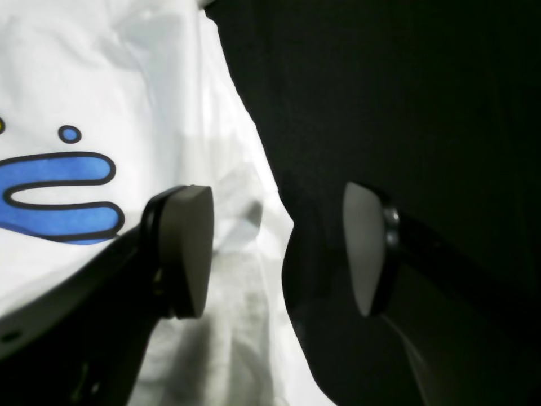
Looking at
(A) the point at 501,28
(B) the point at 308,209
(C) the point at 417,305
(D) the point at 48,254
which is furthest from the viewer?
(A) the point at 501,28

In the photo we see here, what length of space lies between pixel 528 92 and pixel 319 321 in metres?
0.352

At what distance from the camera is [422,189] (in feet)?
0.870

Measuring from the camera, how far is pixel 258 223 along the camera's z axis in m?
0.203

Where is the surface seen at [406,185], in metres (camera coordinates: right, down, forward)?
(0.115, -0.015, 0.260)

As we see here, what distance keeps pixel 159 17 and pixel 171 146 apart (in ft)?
0.244

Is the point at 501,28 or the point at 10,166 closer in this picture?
the point at 10,166

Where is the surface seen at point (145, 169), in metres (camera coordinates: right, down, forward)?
(-0.075, -0.020, 0.188)

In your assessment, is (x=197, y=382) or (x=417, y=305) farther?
(x=197, y=382)

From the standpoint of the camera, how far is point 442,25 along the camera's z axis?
0.317 meters

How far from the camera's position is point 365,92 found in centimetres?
26.4

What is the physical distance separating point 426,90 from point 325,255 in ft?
0.634

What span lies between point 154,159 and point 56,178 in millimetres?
52

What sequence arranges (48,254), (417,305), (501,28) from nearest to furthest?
1. (417,305)
2. (48,254)
3. (501,28)

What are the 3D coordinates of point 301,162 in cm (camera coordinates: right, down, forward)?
(2.3, -3.0, 22.9)

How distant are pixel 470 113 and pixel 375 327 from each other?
0.762 ft

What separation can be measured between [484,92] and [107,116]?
0.352 m

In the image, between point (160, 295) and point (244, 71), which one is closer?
point (160, 295)

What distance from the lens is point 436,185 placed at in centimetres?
27.1

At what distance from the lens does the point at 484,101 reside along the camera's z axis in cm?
31.4

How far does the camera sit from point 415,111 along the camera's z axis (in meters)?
0.280

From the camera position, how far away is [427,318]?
67 mm

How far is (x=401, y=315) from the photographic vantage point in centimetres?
7.7
